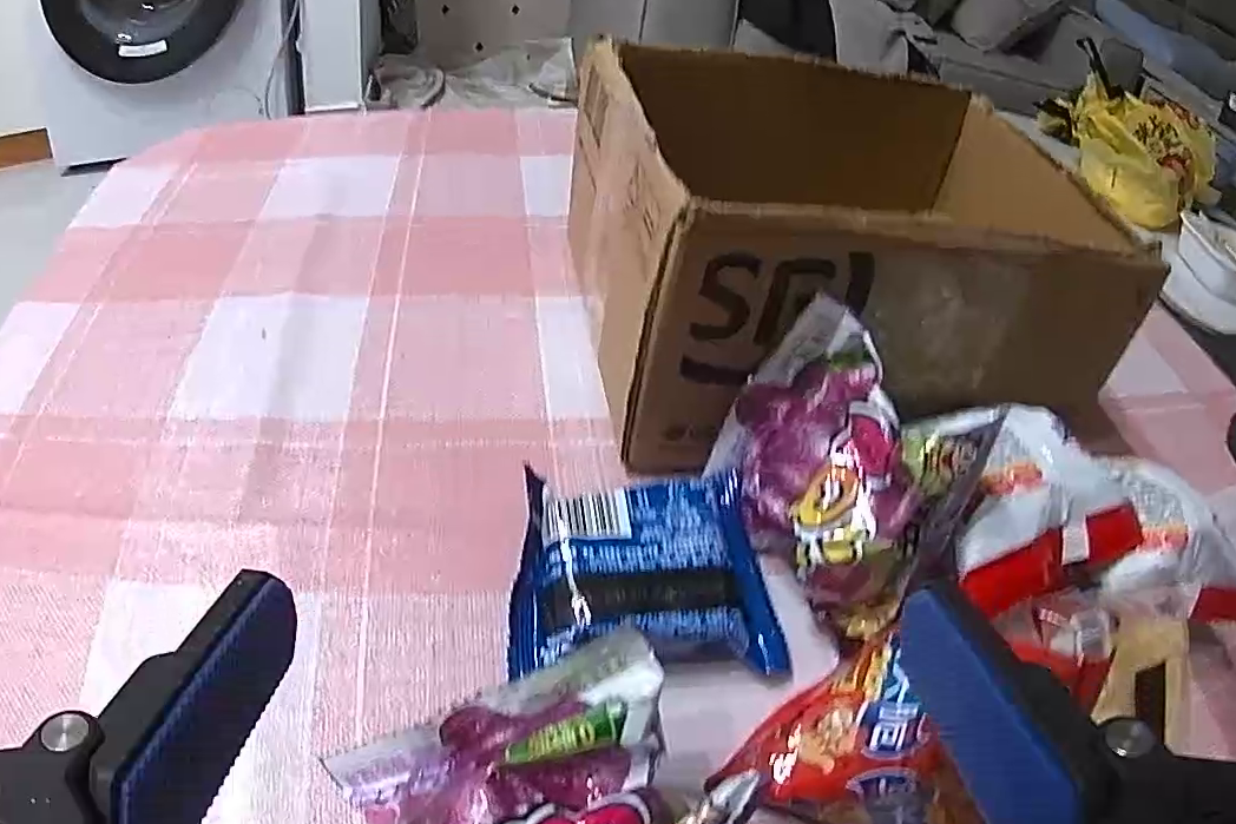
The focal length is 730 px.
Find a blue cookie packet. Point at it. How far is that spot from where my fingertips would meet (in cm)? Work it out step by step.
Where the fingertips would meet: at (590, 563), depth ≈ 13.1 cm
Blue cookie packet: at (642, 574), depth ≈ 20.4 cm
Ahead = object depth - fingertip depth = 20.4 - 13.1 = 7.3 cm
Right of the fingertips ≈ 1.5 cm
Down from the fingertips ≈ 2.3 cm
Total distance = √(ahead² + right² + down²) = √(7.3² + 1.5² + 2.3²) = 7.8 cm
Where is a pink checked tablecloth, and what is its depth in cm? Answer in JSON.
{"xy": [335, 338], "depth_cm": 30.1}
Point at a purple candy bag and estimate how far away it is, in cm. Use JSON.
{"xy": [559, 822], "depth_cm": 12.7}
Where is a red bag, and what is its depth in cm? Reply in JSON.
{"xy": [866, 763], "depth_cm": 14.8}
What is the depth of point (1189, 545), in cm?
19.3
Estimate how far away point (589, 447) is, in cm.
27.2
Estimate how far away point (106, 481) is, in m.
0.223
